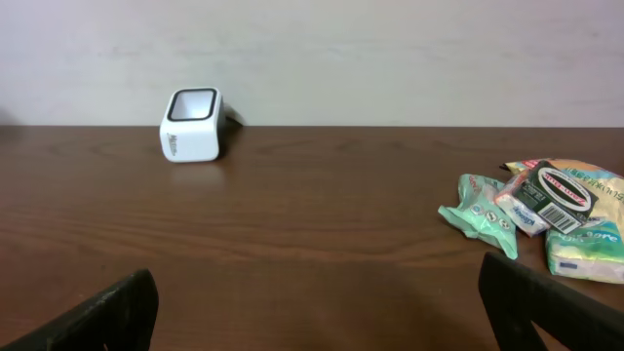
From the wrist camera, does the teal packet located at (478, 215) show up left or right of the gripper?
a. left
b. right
b
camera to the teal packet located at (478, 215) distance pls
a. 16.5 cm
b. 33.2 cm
b
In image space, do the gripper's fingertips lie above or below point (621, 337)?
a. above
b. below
a
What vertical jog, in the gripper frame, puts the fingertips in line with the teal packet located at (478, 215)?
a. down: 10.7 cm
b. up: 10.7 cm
a
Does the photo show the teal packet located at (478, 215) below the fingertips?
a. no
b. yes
a
